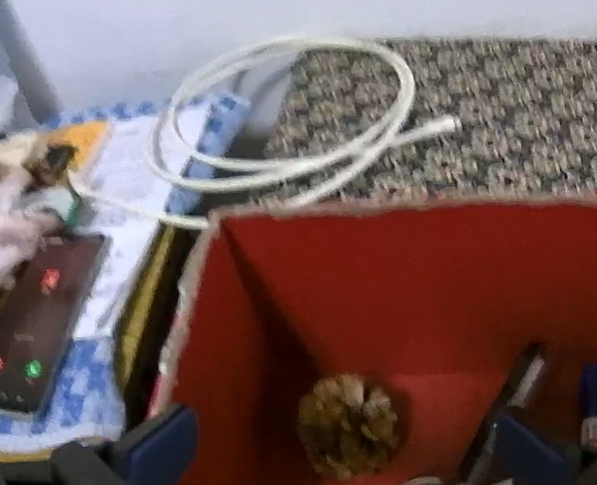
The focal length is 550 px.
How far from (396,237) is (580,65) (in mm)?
419

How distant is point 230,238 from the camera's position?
0.225 meters

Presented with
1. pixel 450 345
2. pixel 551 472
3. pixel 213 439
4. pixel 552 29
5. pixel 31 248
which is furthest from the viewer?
pixel 552 29

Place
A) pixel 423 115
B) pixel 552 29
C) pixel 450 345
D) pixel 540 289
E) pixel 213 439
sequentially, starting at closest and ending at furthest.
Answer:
pixel 213 439 → pixel 540 289 → pixel 450 345 → pixel 423 115 → pixel 552 29

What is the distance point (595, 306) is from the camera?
0.760ft

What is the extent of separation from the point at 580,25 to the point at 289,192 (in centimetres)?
39.4

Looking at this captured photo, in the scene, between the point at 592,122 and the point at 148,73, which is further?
the point at 148,73

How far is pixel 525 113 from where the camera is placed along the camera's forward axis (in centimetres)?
45.0

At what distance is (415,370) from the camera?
283 mm

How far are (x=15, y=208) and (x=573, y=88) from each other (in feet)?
1.689

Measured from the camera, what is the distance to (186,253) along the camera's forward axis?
44.8 cm

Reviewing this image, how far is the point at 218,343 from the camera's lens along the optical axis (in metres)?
0.214

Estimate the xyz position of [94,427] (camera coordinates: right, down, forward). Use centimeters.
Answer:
(-13.0, 11.4, 31.4)

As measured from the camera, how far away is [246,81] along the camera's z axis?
0.655 m

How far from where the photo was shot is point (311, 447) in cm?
24.2

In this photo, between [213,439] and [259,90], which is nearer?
[213,439]

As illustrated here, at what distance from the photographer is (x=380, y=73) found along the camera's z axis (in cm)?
53.3

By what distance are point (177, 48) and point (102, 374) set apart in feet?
1.446

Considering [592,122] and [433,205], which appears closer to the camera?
[433,205]

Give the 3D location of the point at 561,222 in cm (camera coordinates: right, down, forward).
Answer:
(10.3, -0.9, 19.9)

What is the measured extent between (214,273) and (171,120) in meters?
0.372

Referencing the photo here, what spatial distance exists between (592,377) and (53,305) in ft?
1.225

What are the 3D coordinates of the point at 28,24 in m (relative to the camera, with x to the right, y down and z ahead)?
(-0.362, -0.290, 0.623)
